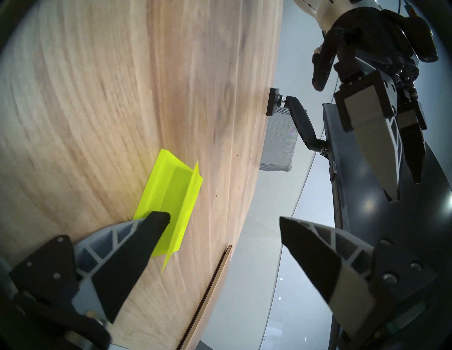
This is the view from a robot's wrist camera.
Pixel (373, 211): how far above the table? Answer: 27.7 cm
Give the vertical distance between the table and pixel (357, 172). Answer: 26.1 cm
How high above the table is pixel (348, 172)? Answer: 24.0 cm
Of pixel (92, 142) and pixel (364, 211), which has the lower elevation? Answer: Pixel (92, 142)
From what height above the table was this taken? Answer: 7.5 cm
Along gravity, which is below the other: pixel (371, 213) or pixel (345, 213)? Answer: Pixel (345, 213)
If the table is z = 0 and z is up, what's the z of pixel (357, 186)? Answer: 25.3 cm
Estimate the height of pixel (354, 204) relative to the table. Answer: 23.9 cm
